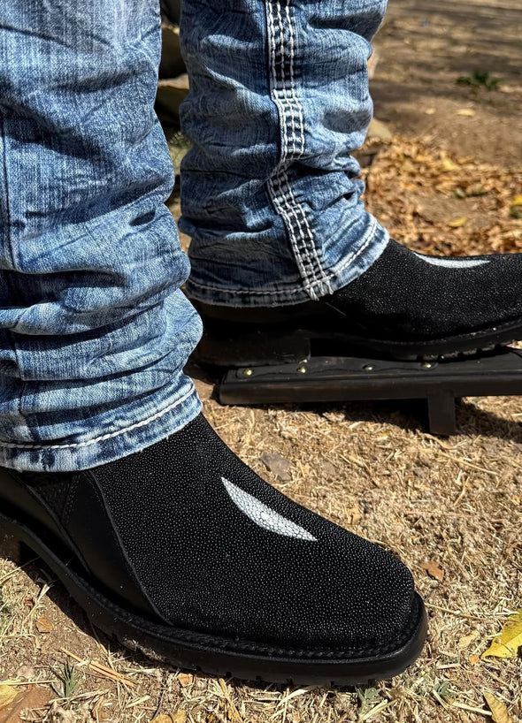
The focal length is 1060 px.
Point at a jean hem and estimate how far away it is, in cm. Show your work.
Position in the image: (303, 289)
Endpoints: (190, 298), (383, 250)
Size in the image = sqrt((383 - 190)**2 + (298 - 250)**2) = 199 px
Actual size ~ 15.0 cm
Depth = focal length * actual size / size in the image = 1060 * 15.0 / 199 = 79.9 cm
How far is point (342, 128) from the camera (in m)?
0.781
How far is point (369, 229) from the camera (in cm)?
80.8
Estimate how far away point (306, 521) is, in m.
0.639
